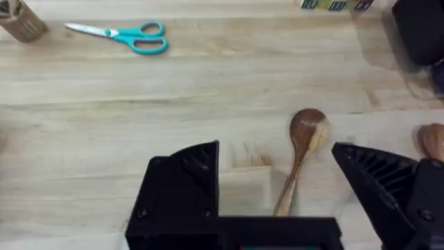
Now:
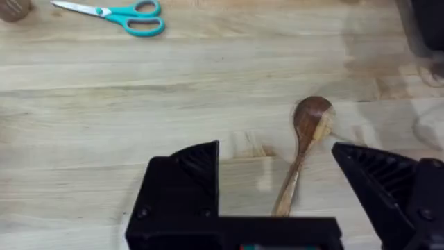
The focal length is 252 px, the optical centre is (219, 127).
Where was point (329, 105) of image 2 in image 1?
[324, 116]
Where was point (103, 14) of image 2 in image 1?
[110, 35]
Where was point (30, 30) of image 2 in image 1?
[43, 49]
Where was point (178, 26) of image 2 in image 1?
[180, 45]
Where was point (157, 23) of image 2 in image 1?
[161, 42]
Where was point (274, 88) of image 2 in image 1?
[270, 101]
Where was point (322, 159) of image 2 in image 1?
[318, 168]
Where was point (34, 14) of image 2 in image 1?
[47, 35]
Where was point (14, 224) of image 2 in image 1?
[20, 232]
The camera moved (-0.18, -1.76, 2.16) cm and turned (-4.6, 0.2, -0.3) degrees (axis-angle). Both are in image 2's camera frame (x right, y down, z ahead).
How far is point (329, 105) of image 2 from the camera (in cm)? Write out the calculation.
Same point in image 1: (324, 116)
Lens distortion: small
Corrected for the turn = (324, 116) rotated by (4.6, -0.2, 0.3) degrees = (324, 96)
Parallax in y = 96 − 105 = -9 px, too small to triangulate
Estimated depth ≈ 43.7 cm
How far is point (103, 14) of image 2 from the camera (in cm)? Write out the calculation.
Same point in image 1: (110, 35)
Lens distortion: small
Corrected for the turn = (110, 35) rotated by (4.6, -0.2, 0.3) degrees = (106, 11)
Parallax in x = 106 − 103 = 3 px, too small to triangulate
Estimated depth ≈ 45.8 cm
